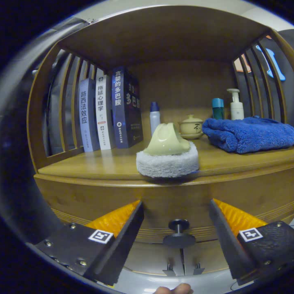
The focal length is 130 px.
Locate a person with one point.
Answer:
[175,292]

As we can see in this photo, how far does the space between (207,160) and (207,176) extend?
4.1 centimetres

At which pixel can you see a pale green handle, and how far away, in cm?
(164, 141), 14.2 cm

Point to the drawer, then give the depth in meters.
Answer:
(174, 204), 0.137 meters

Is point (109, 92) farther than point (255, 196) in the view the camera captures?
Yes

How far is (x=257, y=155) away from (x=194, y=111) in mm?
362

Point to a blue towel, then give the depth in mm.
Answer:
[250, 134], 158 mm

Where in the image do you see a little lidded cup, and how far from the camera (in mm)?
[191, 125], 365 mm

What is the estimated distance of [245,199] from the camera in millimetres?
120

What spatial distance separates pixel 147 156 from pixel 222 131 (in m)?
0.157

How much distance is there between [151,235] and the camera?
0.494 feet

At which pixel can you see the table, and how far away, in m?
(97, 165), 0.211 m

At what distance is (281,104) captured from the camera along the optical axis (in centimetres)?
17.4

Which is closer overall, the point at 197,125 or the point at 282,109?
the point at 282,109

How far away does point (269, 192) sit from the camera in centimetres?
11.1

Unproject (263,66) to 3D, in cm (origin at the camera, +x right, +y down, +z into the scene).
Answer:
(30.0, -27.6, 19.4)

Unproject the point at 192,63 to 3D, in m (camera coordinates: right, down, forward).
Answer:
(0.160, -0.400, 0.428)

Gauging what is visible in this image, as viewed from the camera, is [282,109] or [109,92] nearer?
[282,109]

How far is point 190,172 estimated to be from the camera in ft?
0.442

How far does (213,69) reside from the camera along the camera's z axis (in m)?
0.414

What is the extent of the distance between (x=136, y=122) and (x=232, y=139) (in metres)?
0.325

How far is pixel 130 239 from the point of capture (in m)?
0.087

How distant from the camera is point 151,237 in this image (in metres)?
0.151
